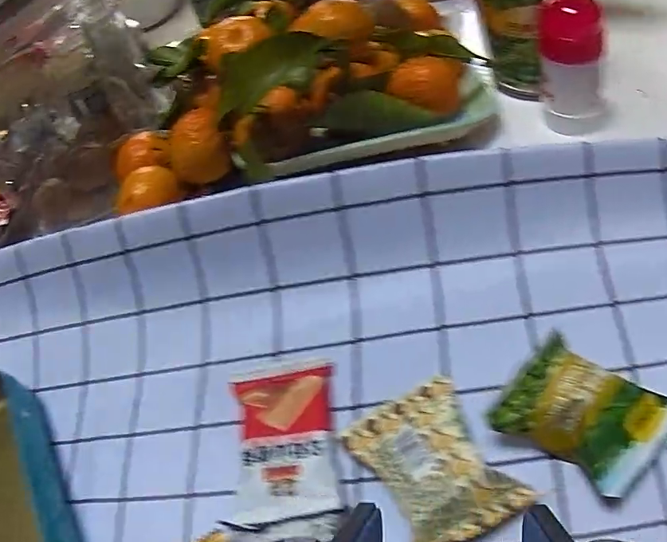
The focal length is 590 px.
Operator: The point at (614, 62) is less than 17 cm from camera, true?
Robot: No
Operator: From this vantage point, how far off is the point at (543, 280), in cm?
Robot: Around 27.7 cm
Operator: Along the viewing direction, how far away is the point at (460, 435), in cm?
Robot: Around 22.0 cm
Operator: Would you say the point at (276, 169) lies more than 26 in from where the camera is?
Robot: No
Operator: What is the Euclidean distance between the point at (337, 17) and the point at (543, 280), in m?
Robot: Around 0.184 m
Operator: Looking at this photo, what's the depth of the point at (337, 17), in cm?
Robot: Around 31.6 cm
